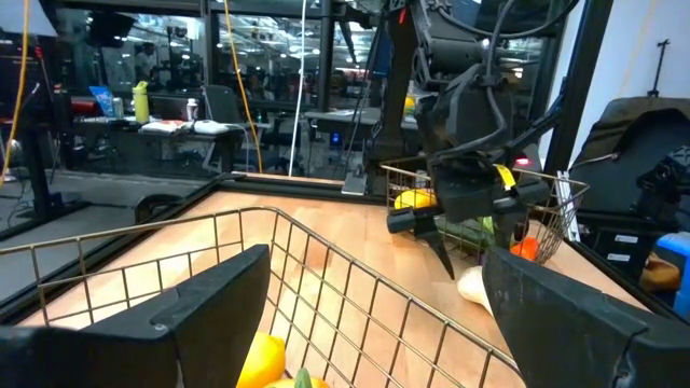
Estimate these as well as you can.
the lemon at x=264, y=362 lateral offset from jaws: Left 7.6 centimetres
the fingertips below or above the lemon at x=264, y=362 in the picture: Above
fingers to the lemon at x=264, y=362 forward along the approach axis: 11.6 centimetres
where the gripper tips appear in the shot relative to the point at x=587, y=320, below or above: Above
